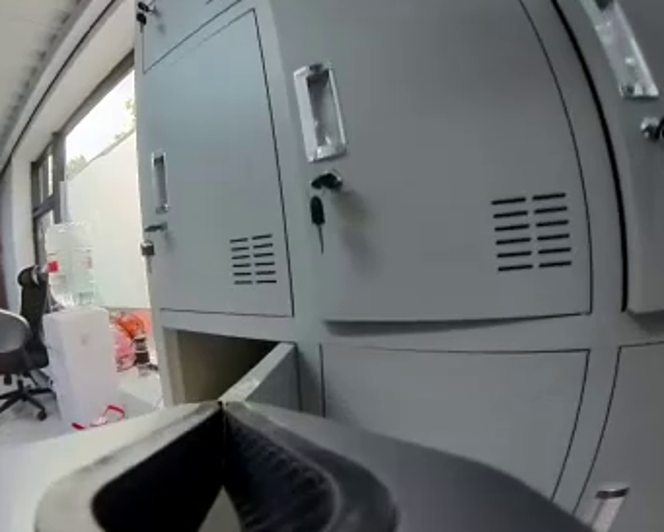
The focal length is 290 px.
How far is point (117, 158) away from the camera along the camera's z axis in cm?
156.2

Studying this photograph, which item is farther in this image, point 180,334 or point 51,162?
point 51,162

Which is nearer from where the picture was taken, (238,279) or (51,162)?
(238,279)

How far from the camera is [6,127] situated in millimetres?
1643

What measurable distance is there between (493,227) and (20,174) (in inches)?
161.13

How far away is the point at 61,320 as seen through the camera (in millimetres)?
948

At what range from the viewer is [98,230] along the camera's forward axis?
173.1cm

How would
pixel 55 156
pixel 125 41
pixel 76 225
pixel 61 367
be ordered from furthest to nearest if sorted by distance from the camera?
pixel 55 156, pixel 125 41, pixel 76 225, pixel 61 367

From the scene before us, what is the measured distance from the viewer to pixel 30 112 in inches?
59.13

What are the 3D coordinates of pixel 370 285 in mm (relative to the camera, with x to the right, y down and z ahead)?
(37, 19, 292)

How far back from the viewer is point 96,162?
1.680 meters

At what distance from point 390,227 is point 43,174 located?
3.765 meters

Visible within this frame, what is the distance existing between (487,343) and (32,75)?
3.151m

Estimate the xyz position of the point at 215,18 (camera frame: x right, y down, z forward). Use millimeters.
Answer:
(-146, -374, 335)

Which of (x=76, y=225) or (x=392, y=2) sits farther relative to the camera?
(x=76, y=225)

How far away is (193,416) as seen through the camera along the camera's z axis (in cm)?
8.9

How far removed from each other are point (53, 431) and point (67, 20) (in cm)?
282.9

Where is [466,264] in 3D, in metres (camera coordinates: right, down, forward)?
(0.117, -0.001, 0.263)

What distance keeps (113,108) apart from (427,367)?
2.410 meters

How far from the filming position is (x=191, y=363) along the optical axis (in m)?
0.483

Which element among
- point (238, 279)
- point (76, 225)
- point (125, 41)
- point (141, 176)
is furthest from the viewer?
point (125, 41)

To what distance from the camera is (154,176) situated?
40.5cm

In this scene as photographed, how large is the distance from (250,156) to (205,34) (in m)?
0.232
